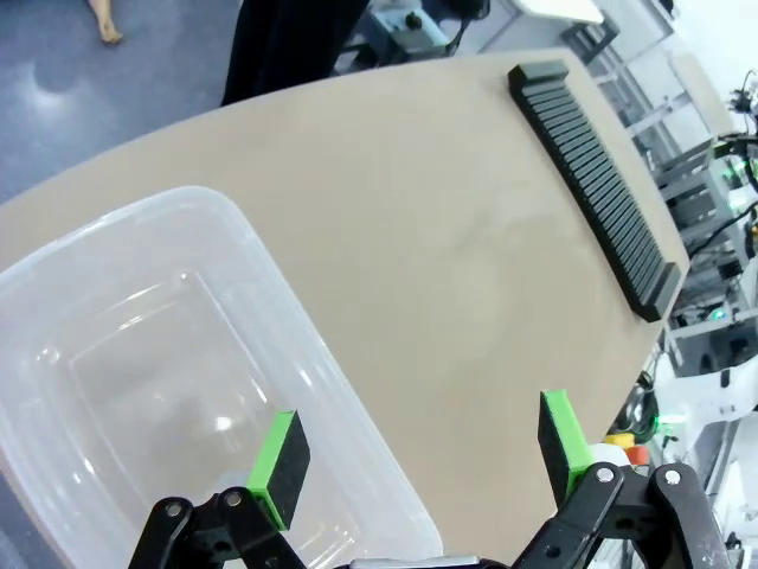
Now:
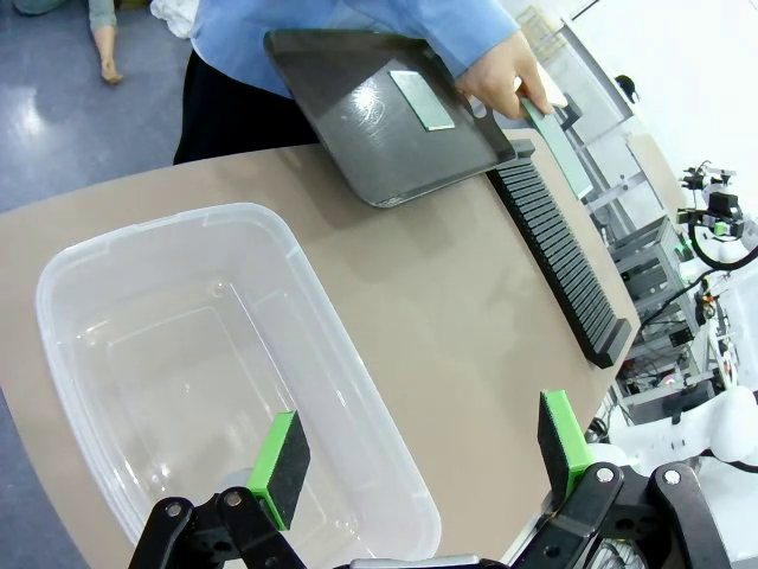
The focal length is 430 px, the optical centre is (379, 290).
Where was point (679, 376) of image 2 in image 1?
[727, 310]
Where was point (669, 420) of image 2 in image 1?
[718, 377]
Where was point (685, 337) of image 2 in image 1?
[734, 270]
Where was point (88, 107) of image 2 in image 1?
[90, 71]
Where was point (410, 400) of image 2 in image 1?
[422, 382]
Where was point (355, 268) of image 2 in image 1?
[352, 231]
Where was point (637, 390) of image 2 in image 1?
[685, 323]
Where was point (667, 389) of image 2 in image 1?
[715, 323]
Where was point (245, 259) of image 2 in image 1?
[206, 244]
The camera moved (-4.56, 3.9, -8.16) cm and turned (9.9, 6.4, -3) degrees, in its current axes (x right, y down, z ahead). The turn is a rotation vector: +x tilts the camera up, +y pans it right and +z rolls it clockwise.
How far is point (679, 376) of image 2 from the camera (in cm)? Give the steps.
Match in image 1: (727, 310)
Lens distortion: too large to triangulate
Estimated depth: about 237.4 cm
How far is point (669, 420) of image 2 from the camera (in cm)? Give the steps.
Match in image 1: (718, 377)
Lens distortion: too large to triangulate
Estimated depth: about 83.2 cm
